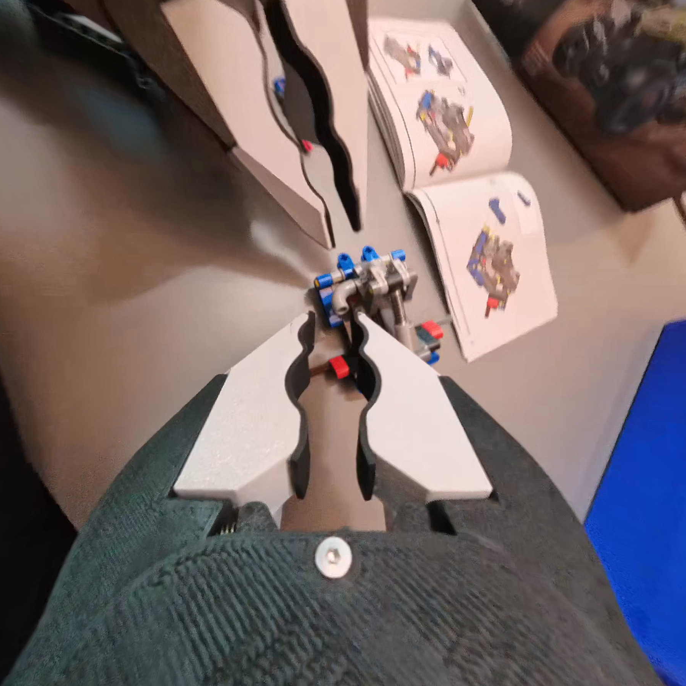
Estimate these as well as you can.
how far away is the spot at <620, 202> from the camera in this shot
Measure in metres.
Looks like 0.318 m.
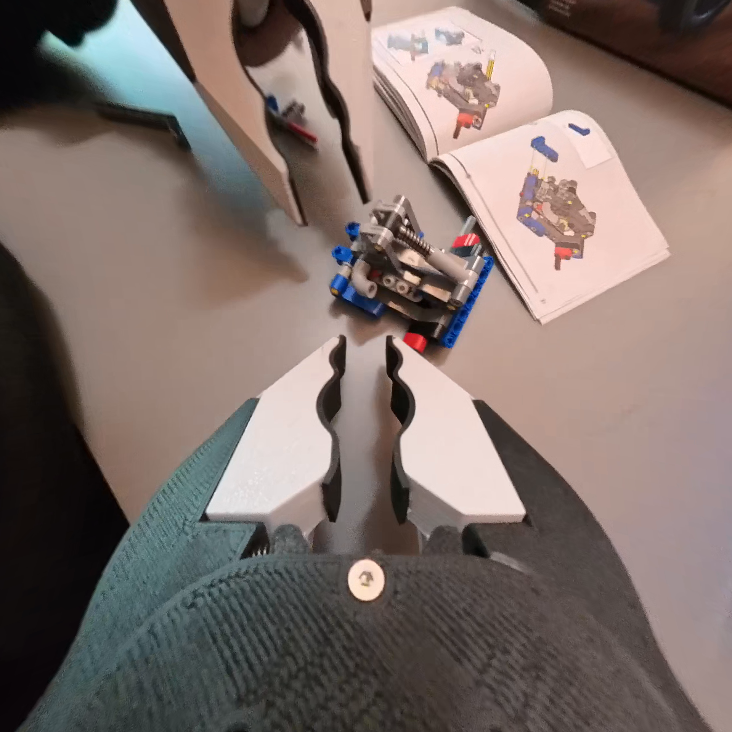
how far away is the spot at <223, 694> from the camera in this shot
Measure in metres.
Looks like 0.039 m.
